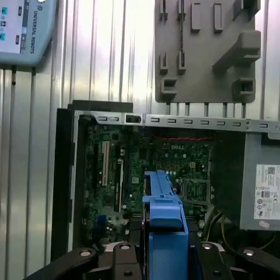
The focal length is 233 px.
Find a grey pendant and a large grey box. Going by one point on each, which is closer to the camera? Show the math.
Grey pendant: at (9, 26), depth ≈ 44.1 cm
Large grey box: at (268, 186), depth ≈ 32.7 cm
Depths: 32.7 < 44.1
Answer: large grey box
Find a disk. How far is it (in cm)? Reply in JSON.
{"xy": [165, 234], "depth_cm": 12.8}
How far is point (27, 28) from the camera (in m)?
0.44
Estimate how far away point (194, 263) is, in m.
0.11
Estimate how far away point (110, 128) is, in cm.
45.9
